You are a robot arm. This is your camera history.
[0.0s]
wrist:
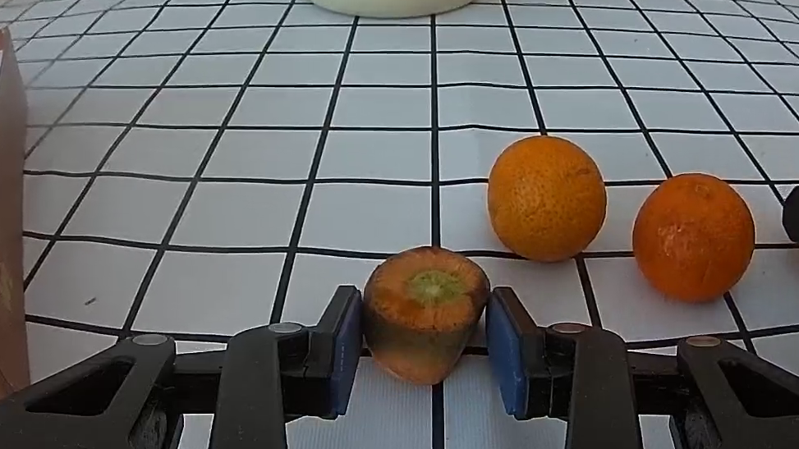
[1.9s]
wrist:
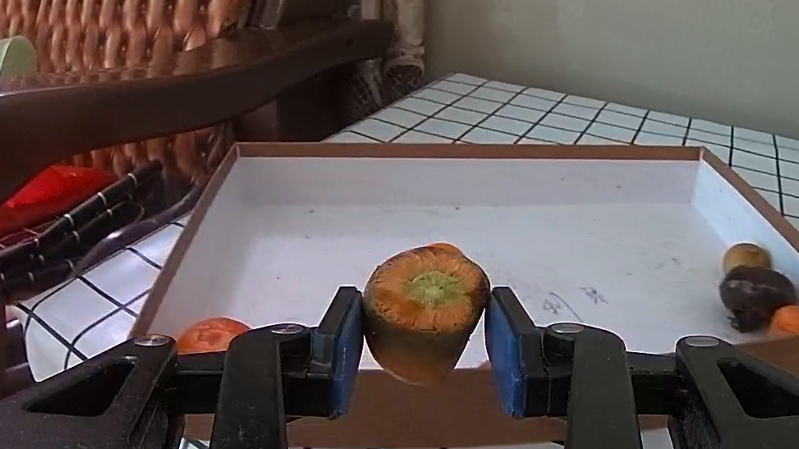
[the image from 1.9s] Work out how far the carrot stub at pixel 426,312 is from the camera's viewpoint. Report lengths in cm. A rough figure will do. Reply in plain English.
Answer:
Its depth is about 13 cm.
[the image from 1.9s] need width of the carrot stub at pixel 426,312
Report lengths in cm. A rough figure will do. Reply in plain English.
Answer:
That'd be about 3 cm.
